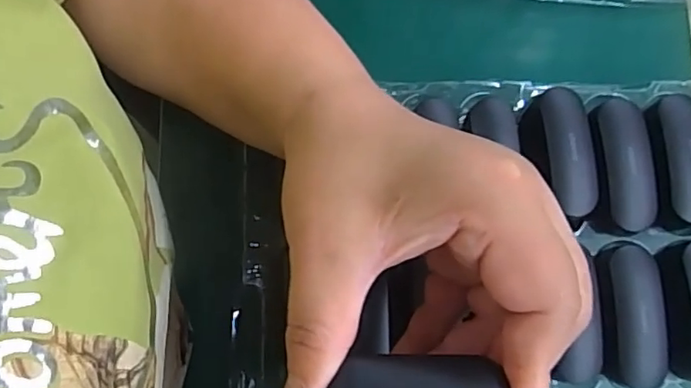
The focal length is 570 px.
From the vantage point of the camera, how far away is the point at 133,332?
8.58 inches

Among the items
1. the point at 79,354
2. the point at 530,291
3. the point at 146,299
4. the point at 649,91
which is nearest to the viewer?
the point at 530,291

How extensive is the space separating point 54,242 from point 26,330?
0.106 feet

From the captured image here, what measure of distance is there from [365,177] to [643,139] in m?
0.168

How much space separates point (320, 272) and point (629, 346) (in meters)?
0.170

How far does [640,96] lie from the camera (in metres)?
0.307

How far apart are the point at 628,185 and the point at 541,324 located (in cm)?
13.6

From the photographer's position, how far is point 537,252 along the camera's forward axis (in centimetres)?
17.2

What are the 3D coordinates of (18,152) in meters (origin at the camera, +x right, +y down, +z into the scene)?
(-0.109, -0.014, 0.183)

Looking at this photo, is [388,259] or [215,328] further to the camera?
[215,328]

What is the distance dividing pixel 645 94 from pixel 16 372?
0.313m

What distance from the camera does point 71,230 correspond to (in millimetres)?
205

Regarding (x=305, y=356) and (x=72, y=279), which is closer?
(x=305, y=356)

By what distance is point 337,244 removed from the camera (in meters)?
0.184

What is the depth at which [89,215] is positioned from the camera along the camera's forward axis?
0.209 m

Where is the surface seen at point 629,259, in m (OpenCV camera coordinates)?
(0.132, 0.031, 0.275)

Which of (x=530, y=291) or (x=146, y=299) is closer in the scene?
(x=530, y=291)

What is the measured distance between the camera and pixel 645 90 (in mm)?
307

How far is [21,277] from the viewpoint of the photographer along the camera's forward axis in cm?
19.4

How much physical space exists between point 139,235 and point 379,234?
0.333 ft

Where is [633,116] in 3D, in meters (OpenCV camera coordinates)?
(0.140, -0.038, 0.290)

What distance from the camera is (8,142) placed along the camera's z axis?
0.179m

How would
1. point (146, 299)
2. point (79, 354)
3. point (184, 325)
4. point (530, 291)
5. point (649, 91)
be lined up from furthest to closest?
1. point (649, 91)
2. point (184, 325)
3. point (146, 299)
4. point (79, 354)
5. point (530, 291)
